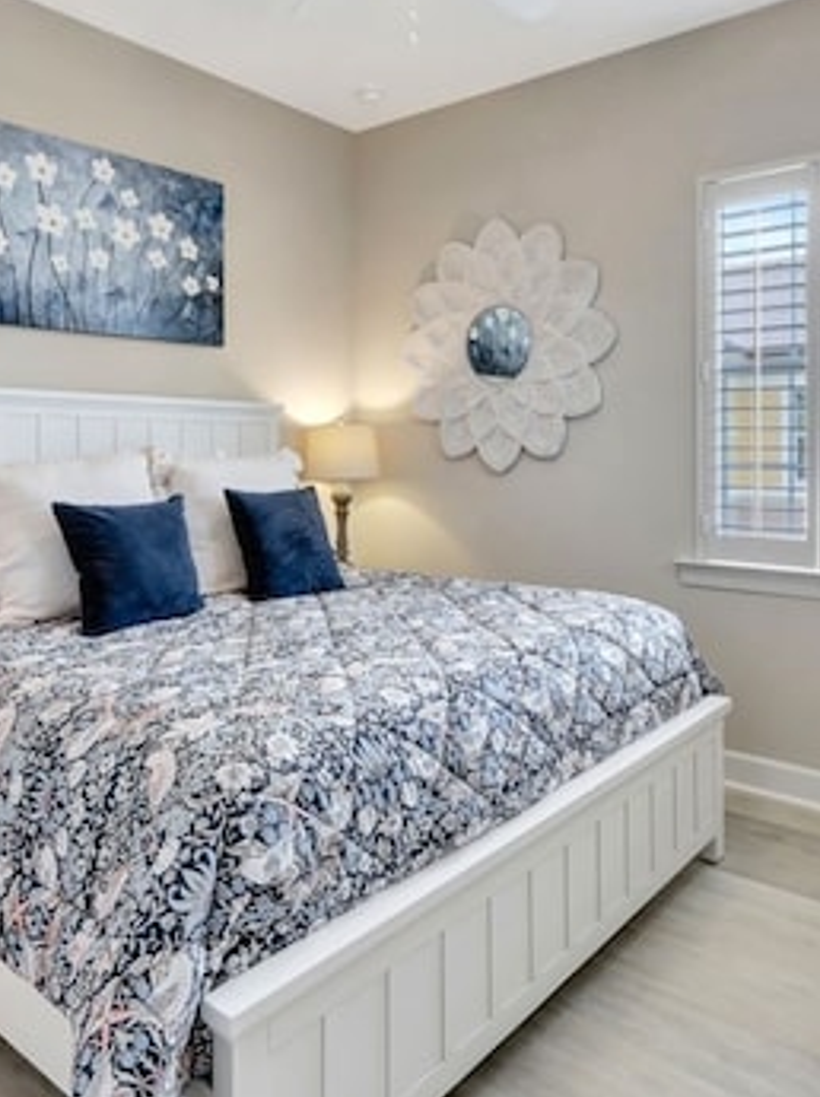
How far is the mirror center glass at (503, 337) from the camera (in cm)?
382.2
